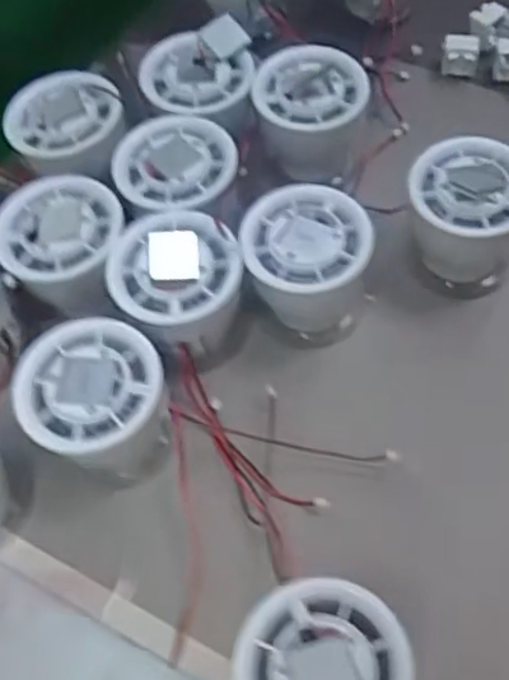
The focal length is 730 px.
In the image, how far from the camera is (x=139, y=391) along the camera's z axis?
0.30 metres

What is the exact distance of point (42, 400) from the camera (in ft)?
0.98

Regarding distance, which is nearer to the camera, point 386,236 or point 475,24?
point 386,236

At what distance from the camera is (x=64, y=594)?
0.31 meters

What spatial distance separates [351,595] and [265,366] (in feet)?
0.42

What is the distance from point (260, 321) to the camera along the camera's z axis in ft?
1.17

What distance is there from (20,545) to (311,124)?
0.24 meters

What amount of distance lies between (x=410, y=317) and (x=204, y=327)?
0.352 feet

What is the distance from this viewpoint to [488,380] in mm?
344

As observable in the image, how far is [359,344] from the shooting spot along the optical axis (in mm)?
353

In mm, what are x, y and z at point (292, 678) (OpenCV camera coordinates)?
(13, 109, 234)

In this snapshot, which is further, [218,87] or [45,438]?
[218,87]

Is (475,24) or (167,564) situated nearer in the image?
(167,564)

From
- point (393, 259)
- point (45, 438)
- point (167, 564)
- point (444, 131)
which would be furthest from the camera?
point (444, 131)

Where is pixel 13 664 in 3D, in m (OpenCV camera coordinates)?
(-0.097, 0.131, 0.303)

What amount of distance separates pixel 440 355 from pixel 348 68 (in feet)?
0.50

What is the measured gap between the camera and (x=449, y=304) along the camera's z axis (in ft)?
1.17

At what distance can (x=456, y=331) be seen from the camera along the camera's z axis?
356mm

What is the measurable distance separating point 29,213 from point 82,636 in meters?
0.19

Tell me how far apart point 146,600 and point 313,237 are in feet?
0.58

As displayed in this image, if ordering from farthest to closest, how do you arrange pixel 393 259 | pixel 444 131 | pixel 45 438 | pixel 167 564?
pixel 444 131
pixel 393 259
pixel 167 564
pixel 45 438

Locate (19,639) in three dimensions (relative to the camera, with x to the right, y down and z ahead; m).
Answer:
(-0.096, 0.123, 0.307)

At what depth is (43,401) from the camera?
29.9 cm
